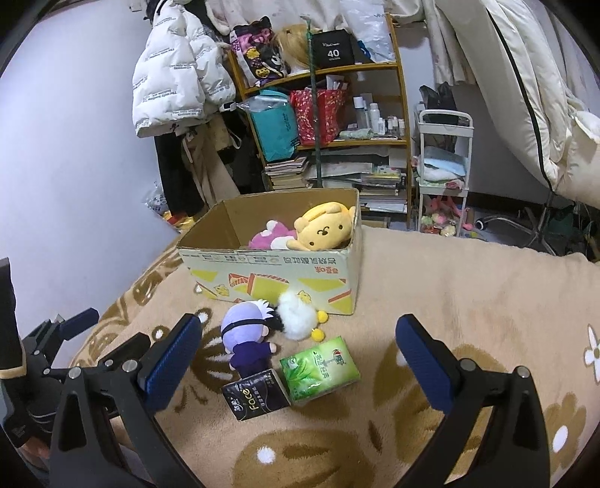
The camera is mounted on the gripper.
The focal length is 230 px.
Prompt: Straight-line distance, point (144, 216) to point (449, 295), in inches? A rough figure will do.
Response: 54

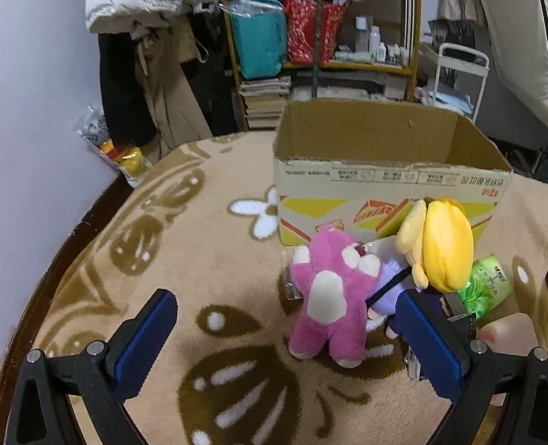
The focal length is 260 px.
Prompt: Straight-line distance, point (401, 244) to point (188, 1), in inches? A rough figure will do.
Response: 37

